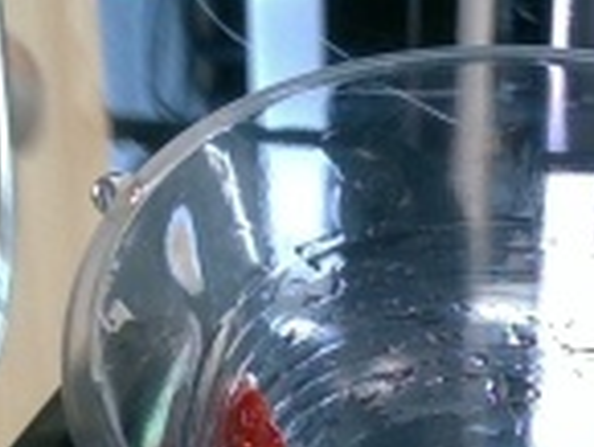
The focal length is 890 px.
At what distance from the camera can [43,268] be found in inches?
16.67

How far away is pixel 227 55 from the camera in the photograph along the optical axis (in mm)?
2128

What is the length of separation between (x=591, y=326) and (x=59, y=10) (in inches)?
14.05

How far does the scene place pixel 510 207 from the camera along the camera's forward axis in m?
0.131

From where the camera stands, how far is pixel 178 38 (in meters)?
2.112

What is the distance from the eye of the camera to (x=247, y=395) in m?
0.124

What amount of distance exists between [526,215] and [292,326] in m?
0.038

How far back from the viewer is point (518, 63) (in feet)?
0.384

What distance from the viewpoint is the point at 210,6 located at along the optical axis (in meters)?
2.110

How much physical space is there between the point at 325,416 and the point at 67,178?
1.082 feet

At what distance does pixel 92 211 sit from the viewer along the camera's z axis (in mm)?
469

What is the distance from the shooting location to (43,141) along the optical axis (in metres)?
0.423

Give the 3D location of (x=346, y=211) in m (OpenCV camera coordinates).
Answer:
(0.007, -0.002, 0.128)

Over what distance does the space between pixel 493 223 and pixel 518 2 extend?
1692 millimetres

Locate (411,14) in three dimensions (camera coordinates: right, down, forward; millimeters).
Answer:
(246, -436, 1922)

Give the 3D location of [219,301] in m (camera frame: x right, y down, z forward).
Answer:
(-0.010, 0.010, 0.113)
